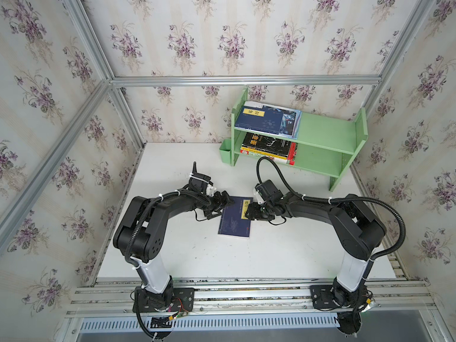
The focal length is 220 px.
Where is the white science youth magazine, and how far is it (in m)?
(290, 122), 0.938 m
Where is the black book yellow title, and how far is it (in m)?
(260, 142), 0.997 m
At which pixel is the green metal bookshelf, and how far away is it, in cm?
(321, 144), 85.2 cm
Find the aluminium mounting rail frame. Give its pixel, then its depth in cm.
(410, 298), 76.0 cm
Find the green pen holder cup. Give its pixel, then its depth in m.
(225, 151), 1.077 m
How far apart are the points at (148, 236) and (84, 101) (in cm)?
65.4
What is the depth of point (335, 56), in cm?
94.7
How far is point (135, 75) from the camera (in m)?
1.013
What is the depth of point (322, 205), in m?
0.566
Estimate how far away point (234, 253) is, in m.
0.852
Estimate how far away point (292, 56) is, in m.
0.951
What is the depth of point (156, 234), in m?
0.480
